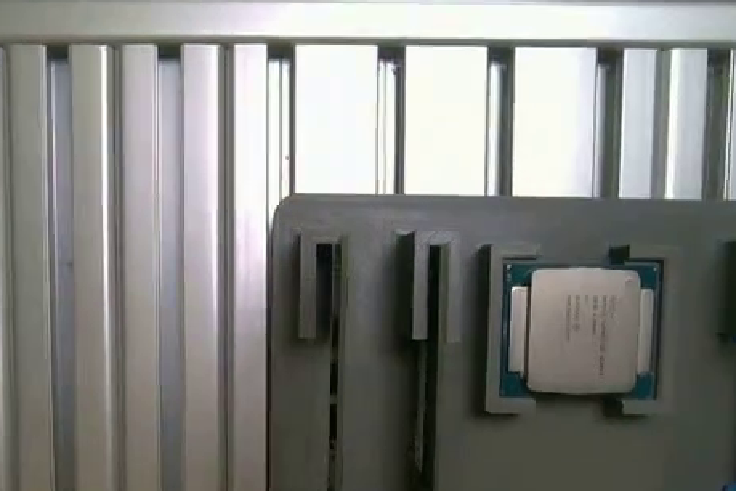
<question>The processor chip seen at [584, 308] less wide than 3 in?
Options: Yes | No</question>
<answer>Yes</answer>
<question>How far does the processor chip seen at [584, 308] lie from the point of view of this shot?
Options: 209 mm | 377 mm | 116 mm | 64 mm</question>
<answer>209 mm</answer>
